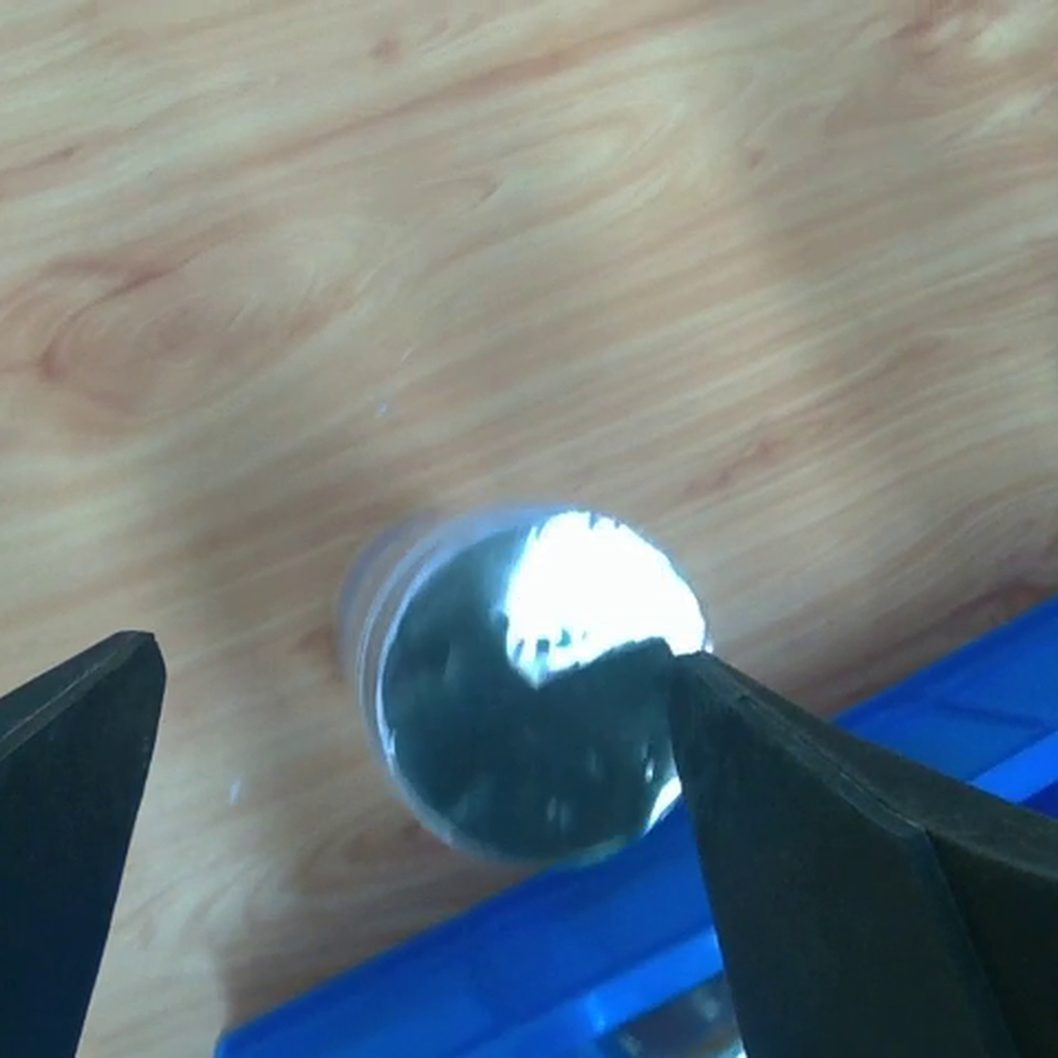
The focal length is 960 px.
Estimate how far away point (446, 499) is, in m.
0.299
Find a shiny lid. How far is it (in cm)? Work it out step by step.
Pixel: (532, 684)
Edges: (502, 856), (573, 510)
Size in the image = sqrt((573 - 502)**2 + (856 - 510)**2) = 353 px
Physical size ~ 5.6 cm
Depth = focal length * physical size / size in the image = 960 * 5.6 / 353 = 15.2 cm
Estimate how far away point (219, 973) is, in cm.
29.1
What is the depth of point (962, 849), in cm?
6.9
